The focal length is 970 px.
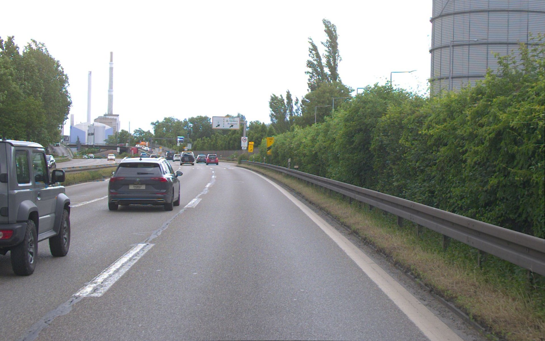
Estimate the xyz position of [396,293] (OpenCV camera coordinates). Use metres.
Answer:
(1.41, 1.41, 10.92)

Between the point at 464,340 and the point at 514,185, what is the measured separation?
386 cm

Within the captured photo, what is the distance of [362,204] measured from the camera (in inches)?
916

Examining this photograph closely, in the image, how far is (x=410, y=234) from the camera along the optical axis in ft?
52.7

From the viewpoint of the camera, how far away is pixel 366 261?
14.3m

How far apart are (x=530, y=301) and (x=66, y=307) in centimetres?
455

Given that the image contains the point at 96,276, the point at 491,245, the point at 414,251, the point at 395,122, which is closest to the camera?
the point at 491,245

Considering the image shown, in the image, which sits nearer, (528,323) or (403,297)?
(528,323)

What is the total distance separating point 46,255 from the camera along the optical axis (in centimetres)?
1325

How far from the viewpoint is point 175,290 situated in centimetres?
1092

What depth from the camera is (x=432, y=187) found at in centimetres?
1788

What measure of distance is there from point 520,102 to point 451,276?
2.36 meters

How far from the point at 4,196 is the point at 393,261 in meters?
5.78

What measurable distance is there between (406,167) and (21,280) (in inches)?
467

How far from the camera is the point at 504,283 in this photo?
9812 millimetres

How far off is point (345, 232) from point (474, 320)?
10.9m

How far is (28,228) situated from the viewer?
38.1 ft

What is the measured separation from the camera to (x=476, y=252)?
1179cm

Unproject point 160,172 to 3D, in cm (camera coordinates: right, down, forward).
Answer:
(-292, 15, 2569)

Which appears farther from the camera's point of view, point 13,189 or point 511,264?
point 13,189

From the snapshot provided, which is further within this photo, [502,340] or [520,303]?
[520,303]

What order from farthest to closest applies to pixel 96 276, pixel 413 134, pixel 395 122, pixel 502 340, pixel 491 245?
1. pixel 395 122
2. pixel 413 134
3. pixel 96 276
4. pixel 491 245
5. pixel 502 340

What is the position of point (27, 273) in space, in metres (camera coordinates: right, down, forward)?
(-2.89, 1.26, 11.54)
